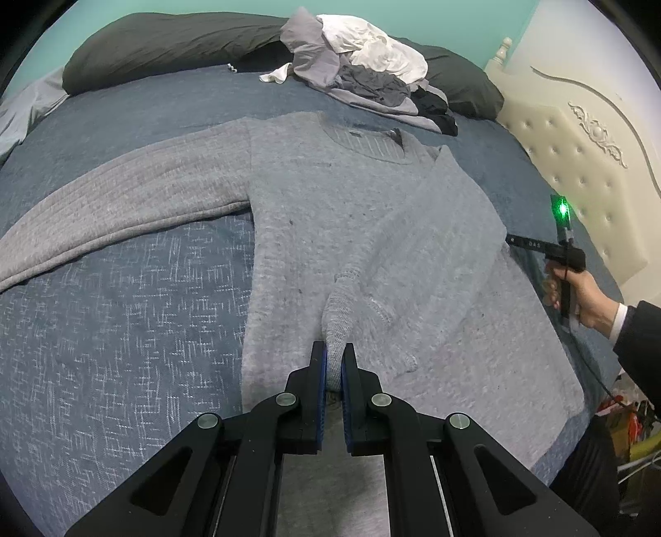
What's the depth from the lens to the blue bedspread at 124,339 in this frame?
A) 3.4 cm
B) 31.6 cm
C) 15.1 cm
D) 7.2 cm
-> C) 15.1 cm
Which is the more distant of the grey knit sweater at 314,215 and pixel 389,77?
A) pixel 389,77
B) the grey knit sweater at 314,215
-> A) pixel 389,77
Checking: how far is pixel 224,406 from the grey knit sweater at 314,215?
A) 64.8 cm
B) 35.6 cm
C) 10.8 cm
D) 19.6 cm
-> D) 19.6 cm
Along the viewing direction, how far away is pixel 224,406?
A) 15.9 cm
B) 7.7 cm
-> A) 15.9 cm
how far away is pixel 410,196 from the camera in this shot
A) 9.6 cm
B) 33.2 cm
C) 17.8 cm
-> B) 33.2 cm
